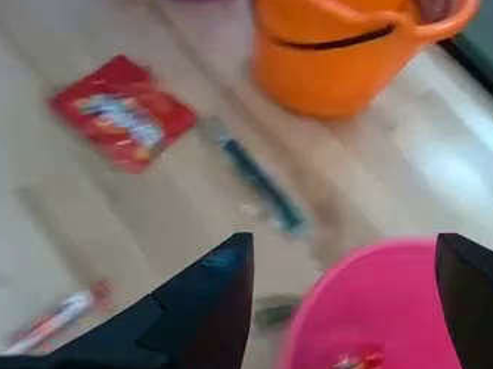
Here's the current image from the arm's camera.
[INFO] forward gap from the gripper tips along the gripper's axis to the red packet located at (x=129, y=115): 25.1 centimetres
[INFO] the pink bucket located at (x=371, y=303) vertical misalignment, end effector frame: Down 10.9 centimetres
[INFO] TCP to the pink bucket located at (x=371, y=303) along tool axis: 13.6 centimetres
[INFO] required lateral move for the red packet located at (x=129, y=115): Left
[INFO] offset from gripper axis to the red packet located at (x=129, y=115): Left 14.6 centimetres; down 2.6 centimetres
